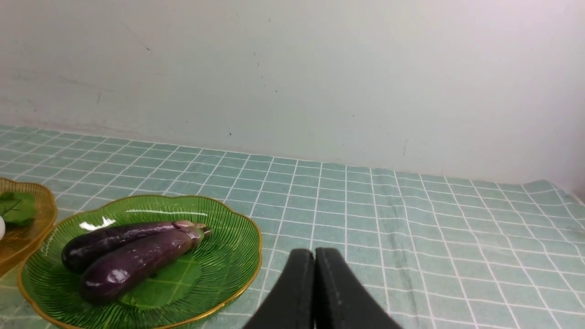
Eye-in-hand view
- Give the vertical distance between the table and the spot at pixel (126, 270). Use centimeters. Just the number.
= 3.8
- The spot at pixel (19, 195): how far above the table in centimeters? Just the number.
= 3.3
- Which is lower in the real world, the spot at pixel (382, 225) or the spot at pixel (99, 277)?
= spot at pixel (382, 225)
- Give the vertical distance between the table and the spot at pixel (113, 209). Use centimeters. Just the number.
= 3.7
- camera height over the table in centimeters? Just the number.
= 33.2
